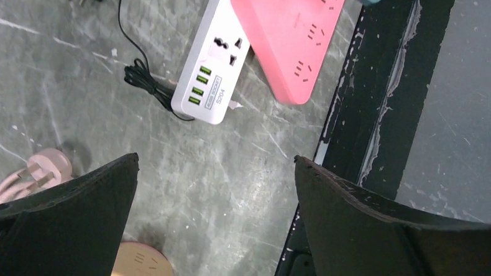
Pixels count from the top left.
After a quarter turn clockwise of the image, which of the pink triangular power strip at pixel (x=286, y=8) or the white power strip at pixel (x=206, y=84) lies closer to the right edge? the pink triangular power strip
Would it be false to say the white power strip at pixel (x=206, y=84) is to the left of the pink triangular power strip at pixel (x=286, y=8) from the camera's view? no
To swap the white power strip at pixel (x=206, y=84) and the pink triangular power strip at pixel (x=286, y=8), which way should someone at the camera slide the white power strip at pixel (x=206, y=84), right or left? right
